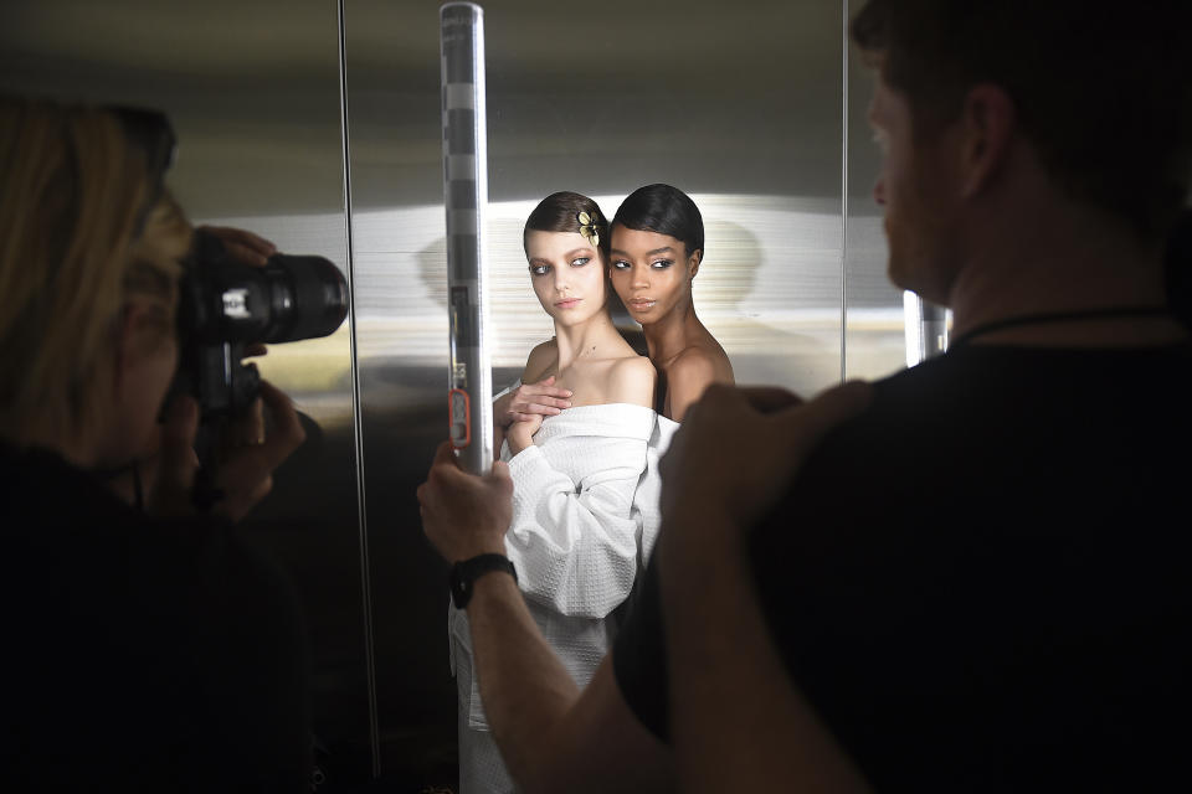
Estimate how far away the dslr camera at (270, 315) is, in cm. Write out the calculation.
Endpoints: (208, 230), (208, 420)
Actual span ≈ 15.0 cm
Span in the image = 420 - 230 = 190 px
Focal length ≈ 860 px
Depth = focal length * actual span / span in the image = 860 * 15.0 / 190 = 67.9 cm
